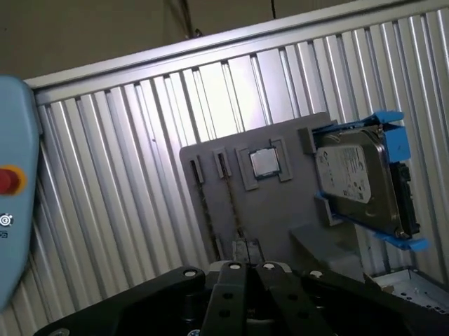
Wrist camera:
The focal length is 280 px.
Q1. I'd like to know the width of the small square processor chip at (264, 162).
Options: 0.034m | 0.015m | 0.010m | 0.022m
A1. 0.034m

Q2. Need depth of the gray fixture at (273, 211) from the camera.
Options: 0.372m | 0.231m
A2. 0.372m

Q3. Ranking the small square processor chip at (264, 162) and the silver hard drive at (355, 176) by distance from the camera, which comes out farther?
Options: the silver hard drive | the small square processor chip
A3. the small square processor chip

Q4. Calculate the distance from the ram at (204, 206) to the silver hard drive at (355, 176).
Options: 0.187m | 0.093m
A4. 0.187m

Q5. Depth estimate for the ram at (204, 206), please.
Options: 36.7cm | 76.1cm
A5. 36.7cm

